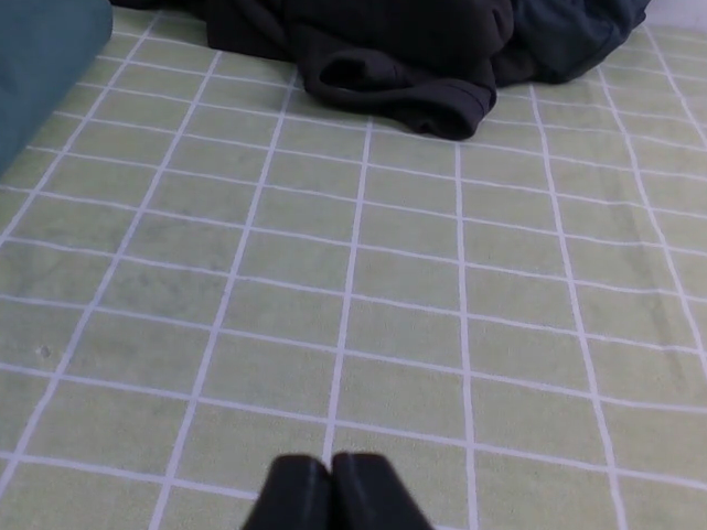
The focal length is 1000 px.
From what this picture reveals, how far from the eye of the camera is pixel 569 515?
1.091 ft

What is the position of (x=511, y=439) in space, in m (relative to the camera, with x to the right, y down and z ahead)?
(0.056, 0.062, 0.357)

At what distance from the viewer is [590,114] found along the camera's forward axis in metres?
0.607

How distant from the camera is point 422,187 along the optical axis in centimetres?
50.1

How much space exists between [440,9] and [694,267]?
19.8 centimetres

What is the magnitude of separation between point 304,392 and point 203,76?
272mm

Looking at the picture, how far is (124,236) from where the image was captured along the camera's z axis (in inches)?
16.74

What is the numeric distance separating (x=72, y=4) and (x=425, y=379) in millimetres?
295

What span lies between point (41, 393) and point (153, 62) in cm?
28.7

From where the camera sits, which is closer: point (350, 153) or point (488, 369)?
point (488, 369)

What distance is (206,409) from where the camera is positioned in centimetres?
34.4

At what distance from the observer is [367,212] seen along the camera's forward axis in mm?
472

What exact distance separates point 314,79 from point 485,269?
0.567ft

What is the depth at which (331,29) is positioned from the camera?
581mm

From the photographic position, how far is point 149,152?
1.597 feet

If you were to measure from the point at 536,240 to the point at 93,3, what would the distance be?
27.6 centimetres

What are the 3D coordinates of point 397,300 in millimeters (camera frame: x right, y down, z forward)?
(18, 15, 416)

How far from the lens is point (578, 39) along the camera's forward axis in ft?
1.995

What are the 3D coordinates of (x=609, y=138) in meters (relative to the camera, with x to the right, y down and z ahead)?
(0.146, -0.073, 0.583)

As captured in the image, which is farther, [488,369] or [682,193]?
[682,193]

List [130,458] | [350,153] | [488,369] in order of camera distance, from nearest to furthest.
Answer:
[130,458]
[488,369]
[350,153]

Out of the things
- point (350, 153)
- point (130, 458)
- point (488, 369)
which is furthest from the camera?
point (350, 153)

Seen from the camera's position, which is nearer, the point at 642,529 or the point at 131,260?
the point at 642,529
